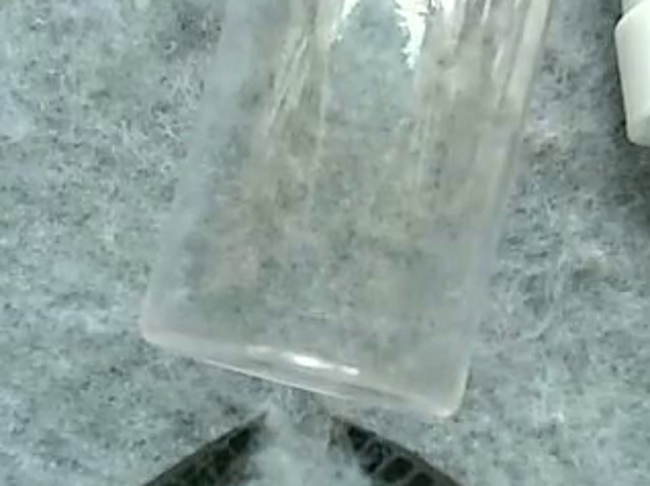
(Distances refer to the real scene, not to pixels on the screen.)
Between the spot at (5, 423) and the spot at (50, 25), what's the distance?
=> About 6.1 centimeters
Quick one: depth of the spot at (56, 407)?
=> About 13.6 centimeters
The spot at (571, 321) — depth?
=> About 13.8 centimeters
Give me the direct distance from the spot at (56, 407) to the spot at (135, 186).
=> About 3.5 centimeters
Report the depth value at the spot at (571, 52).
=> About 14.4 centimeters
